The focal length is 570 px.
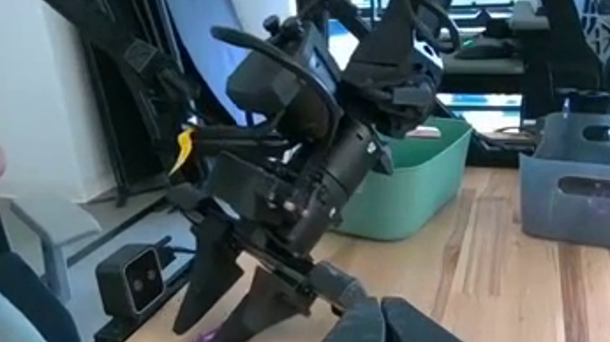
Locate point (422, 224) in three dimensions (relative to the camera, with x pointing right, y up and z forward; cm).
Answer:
(12.0, -5.5, 57.6)

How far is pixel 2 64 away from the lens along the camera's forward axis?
2938 mm

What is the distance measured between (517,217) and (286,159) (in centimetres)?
29.9

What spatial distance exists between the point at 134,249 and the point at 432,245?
0.891 ft

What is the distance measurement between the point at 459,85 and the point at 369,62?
2.580ft

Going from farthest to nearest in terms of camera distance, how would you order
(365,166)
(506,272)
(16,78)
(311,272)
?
(16,78), (506,272), (365,166), (311,272)

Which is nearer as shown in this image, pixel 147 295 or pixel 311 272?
pixel 311 272

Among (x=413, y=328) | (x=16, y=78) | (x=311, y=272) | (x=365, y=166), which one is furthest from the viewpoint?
(x=16, y=78)

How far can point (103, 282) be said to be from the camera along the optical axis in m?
0.443

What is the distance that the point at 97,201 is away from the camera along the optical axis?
2.993m

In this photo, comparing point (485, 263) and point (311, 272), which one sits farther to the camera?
point (485, 263)

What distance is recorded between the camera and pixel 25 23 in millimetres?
2847

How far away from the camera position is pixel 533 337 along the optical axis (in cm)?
39.4

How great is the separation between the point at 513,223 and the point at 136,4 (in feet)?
9.087

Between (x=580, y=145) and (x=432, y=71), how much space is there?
31.4cm

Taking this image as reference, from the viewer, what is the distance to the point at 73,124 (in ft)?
9.799

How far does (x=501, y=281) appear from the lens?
1.549ft

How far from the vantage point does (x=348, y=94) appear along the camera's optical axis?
43.3 centimetres

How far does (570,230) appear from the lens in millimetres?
523

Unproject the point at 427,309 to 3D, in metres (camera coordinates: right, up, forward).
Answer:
(0.097, -0.109, 0.439)

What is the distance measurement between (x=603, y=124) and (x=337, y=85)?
40.1cm

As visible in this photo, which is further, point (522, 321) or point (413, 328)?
point (522, 321)

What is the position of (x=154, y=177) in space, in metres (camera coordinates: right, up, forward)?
(-0.824, -0.041, 3.215)
